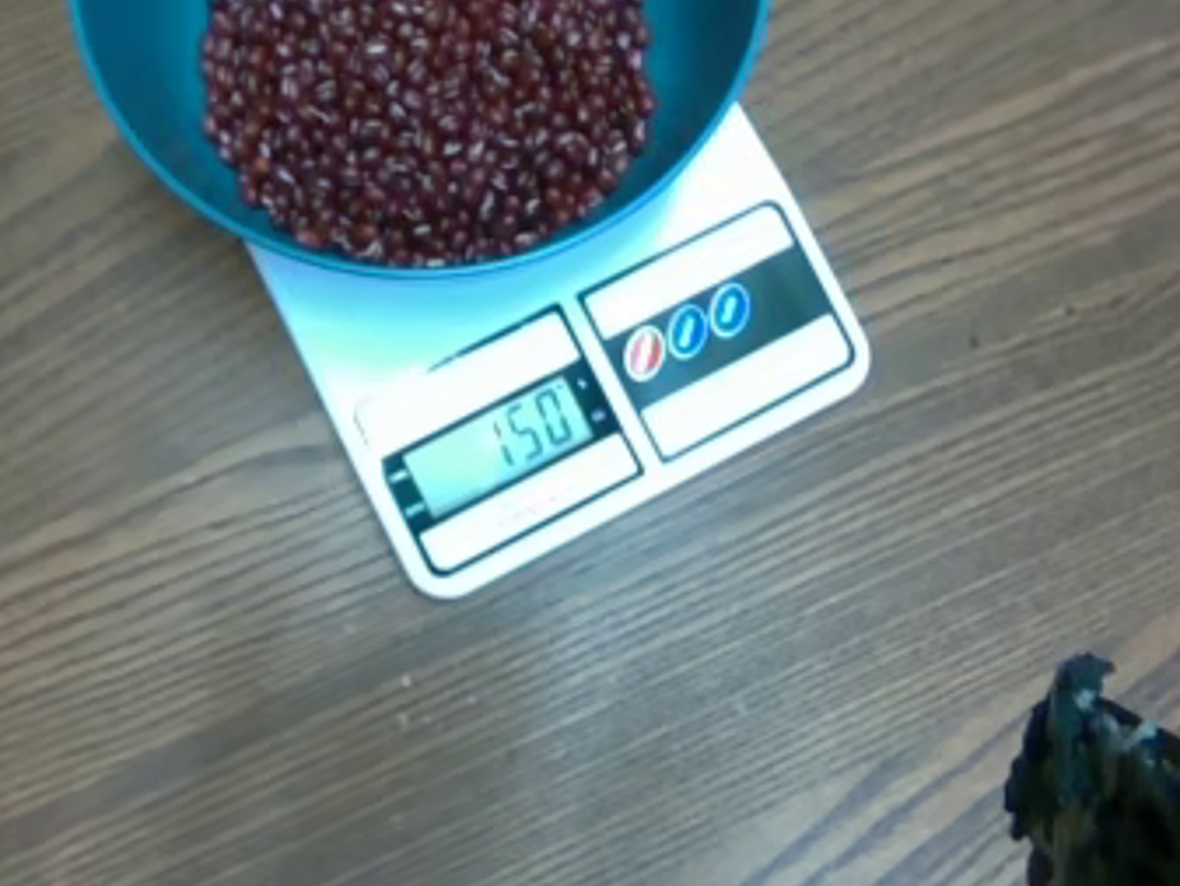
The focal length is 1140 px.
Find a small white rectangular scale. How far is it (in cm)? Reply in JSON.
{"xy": [544, 386], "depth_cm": 33.4}
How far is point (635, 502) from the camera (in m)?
0.33
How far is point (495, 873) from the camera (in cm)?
32.2
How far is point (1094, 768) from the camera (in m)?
0.09
